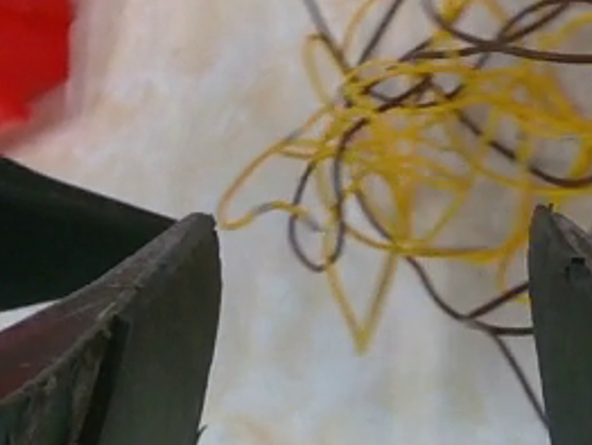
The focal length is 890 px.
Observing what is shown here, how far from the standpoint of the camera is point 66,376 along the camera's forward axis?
8.6 cm

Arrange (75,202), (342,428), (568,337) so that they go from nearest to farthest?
(568,337) → (75,202) → (342,428)

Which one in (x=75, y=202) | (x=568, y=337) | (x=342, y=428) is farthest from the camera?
(x=342, y=428)

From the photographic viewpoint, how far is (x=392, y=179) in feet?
0.859

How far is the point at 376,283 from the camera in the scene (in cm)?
26.5

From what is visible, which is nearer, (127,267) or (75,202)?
(127,267)

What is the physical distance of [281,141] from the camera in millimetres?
302

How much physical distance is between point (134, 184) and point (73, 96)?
0.073m

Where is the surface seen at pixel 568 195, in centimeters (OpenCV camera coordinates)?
(6.8, -0.7, 21.5)

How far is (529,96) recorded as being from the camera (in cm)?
22.5

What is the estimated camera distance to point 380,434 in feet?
0.856

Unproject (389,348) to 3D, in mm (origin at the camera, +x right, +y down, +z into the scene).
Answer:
(28, 36, 260)

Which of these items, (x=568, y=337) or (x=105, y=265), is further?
(x=105, y=265)

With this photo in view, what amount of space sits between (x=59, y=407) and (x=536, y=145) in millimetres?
168

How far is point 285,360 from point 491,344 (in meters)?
0.082

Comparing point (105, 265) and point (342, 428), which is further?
point (342, 428)

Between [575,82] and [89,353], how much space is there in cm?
16.0

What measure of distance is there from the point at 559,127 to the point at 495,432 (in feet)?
0.262

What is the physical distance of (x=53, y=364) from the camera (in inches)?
3.47

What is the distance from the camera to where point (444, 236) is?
0.246 metres

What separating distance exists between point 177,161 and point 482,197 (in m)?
0.149

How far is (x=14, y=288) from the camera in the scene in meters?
0.231

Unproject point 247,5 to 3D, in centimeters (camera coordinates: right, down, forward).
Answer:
(-1.8, -7.9, 32.1)
